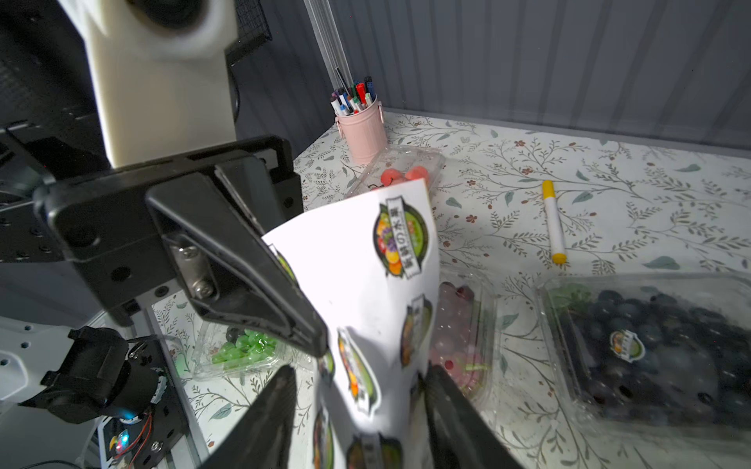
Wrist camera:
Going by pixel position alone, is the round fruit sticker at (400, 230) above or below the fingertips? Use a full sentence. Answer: The round fruit sticker at (400, 230) appears above the fingertips in the shot.
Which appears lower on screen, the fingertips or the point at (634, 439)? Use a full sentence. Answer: The point at (634, 439) is lower in the shot.
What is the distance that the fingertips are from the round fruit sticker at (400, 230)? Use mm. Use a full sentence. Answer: Distance from the claw tips to the round fruit sticker at (400, 230) is estimated at 57 millimetres.
